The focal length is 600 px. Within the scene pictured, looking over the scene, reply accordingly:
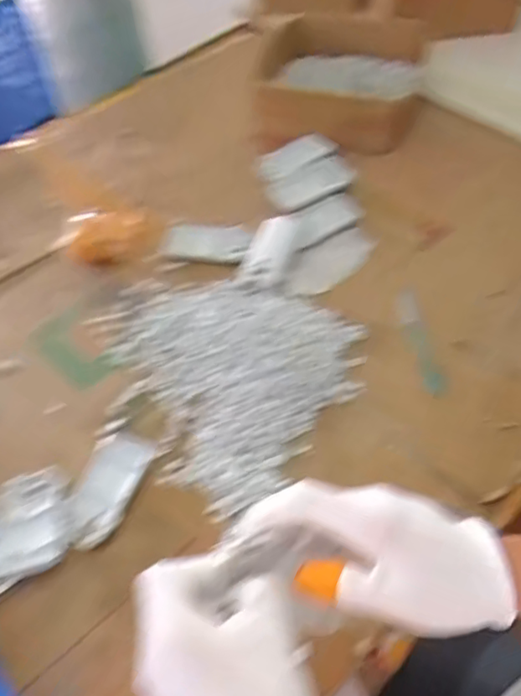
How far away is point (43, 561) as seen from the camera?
45.5 cm

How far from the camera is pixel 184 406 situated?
550 millimetres

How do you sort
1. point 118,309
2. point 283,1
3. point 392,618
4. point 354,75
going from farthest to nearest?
point 283,1
point 354,75
point 118,309
point 392,618

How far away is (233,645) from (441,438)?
0.995 feet

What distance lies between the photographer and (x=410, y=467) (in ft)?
1.66

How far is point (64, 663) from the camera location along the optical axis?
427mm

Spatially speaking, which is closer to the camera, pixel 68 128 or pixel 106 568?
pixel 106 568

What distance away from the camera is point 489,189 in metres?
0.67

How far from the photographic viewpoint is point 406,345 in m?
0.58

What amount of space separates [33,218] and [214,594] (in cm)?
57.4

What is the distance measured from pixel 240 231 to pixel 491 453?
1.128 ft

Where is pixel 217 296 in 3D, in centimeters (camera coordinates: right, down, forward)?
(-4.3, -5.2, 61.5)

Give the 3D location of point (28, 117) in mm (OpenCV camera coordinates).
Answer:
(-758, -750, 2040)

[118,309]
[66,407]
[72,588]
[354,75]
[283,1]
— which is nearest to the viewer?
[72,588]

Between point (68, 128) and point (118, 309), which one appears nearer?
point (118, 309)

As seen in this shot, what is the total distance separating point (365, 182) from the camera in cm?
71.5

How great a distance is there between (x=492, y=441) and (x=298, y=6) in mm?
855

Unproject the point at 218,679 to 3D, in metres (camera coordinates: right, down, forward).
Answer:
(-0.020, 0.158, 0.276)

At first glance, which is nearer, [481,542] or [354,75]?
[481,542]

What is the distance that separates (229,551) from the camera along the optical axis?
1.057ft

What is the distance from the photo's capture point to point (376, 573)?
305mm

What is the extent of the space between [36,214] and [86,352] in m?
0.24

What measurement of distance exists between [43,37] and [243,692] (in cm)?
208.1
